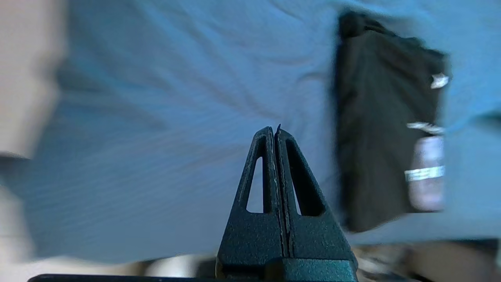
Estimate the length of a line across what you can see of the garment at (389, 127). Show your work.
Physical size ≈ 29.9 cm
Opposite edges: (385, 222), (394, 33)
Size in the image = sqrt((394 - 385)^2 + (222 - 33)^2) = 189 px
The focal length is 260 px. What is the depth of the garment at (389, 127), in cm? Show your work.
Distance from the camera = focal length * physical size / size in the image = 260 * 29.9 / 189 = 41.1 cm
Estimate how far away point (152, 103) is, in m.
0.249
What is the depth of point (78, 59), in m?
0.232
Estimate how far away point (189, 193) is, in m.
0.277
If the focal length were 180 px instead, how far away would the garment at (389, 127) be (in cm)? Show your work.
Distance from the camera = focal length * physical size / size in the image = 180 * 29.9 / 189 = 28.5 cm
